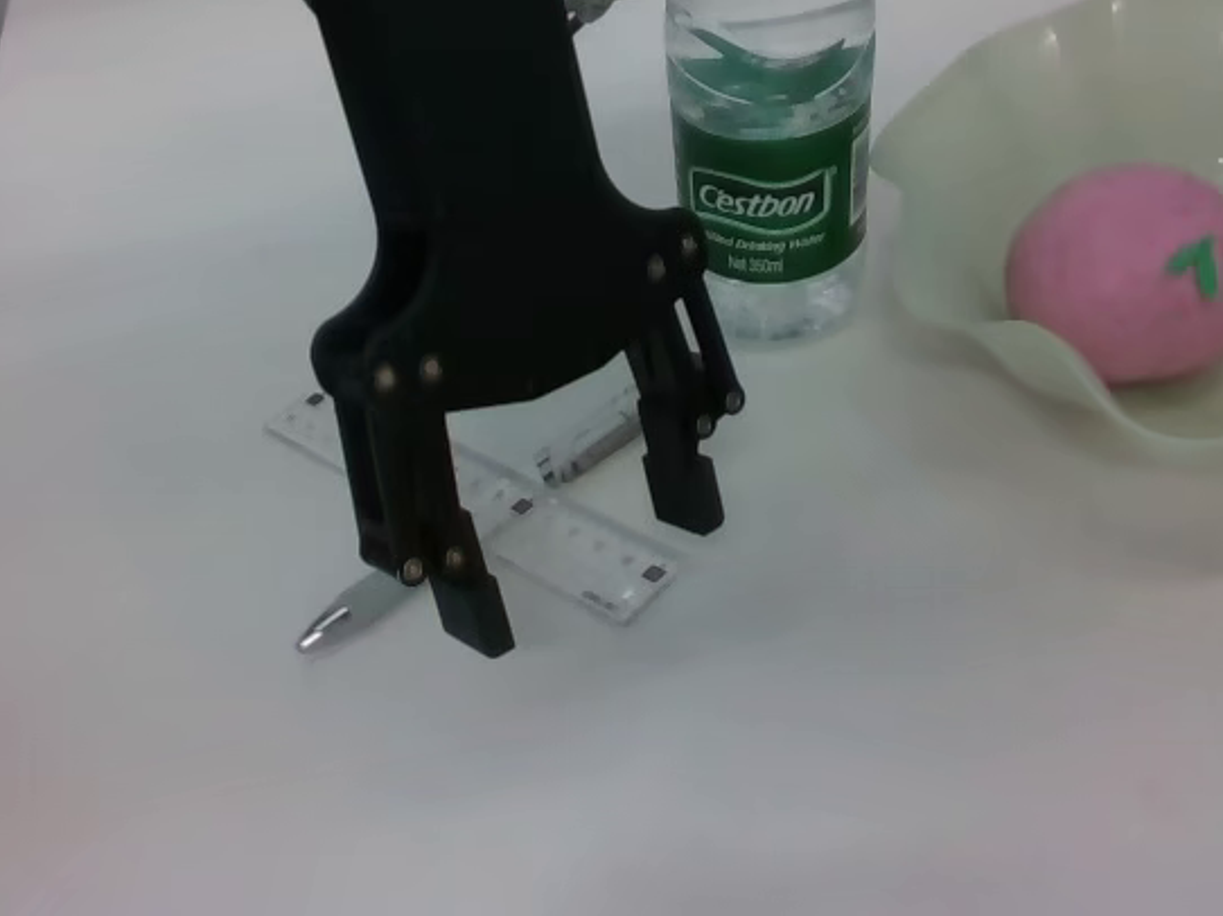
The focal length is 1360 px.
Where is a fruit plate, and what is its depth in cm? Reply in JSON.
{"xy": [984, 240], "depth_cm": 43.0}
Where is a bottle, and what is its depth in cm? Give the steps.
Location: (768, 82)
Endpoints: (669, 87), (872, 87)
Span in the image = 872 - 669 = 203 px
Actual span ~ 5.7 cm
Depth = focal length * actual span / span in the image = 1360 * 5.7 / 203 = 38.2 cm
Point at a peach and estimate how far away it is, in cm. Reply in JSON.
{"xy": [1127, 280], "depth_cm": 37.5}
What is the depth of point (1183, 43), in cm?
45.8
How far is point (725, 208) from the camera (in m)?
0.407
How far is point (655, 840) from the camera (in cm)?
32.3
